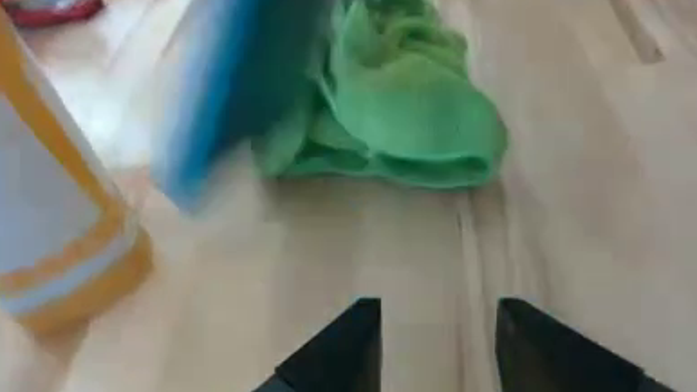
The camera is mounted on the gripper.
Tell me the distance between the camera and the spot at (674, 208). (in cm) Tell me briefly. 29.3 cm or so.
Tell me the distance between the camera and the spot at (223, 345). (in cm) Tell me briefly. 28.0 cm or so.
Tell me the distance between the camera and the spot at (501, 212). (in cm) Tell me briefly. 31.5 cm or so.
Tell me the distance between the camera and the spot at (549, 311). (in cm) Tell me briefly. 25.9 cm or so.
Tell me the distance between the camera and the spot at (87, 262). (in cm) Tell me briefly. 29.2 cm or so.
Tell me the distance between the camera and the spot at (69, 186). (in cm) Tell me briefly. 27.5 cm or so.
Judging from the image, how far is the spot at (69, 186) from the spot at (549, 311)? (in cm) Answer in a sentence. My estimate is 22.7 cm.
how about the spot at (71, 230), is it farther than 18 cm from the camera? Yes
